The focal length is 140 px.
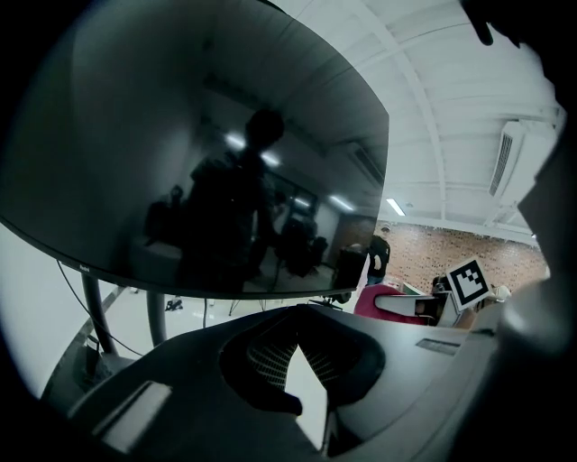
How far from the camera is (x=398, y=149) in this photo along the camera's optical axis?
160.4 centimetres

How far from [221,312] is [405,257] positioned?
15.014 ft

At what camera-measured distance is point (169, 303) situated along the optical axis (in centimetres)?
107.2

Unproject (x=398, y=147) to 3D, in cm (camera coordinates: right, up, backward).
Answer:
(165.3, 131.4, -156.7)

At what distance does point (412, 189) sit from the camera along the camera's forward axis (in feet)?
7.798

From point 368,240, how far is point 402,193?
3576 mm

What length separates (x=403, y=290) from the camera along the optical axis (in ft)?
9.133

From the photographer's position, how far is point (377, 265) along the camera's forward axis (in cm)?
183.7

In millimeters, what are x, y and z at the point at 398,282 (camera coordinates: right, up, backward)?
(3017, -1397, -3119)

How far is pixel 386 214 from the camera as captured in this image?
4064 millimetres

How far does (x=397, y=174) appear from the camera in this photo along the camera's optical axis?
219.1 cm

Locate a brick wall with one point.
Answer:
(468, 245)

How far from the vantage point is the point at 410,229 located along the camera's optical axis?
3314mm
